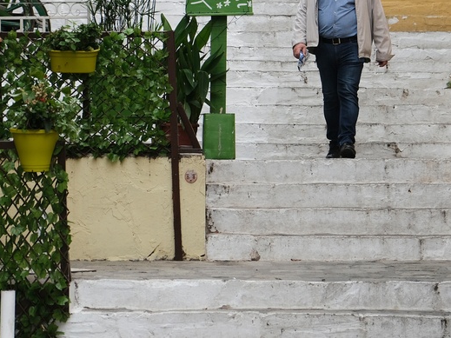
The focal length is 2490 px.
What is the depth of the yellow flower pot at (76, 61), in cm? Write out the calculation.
Opposite edges: (50, 62), (96, 61)
Physical size ≈ 27.6 cm
Size in the image = √((96 − 50)² + (62 − 61)²) = 46 px
Distance = focal length × physical size / size in the image = 2490 × 27.6 / 46 = 1494.0 cm
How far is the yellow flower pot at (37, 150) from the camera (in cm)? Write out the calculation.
Opposite edges: (12, 137), (58, 137)
Physical size ≈ 23.0 cm
Size in the image = 58 − 12 = 46 px
Distance = focal length × physical size / size in the image = 2490 × 23.0 / 46 = 1245.0 cm
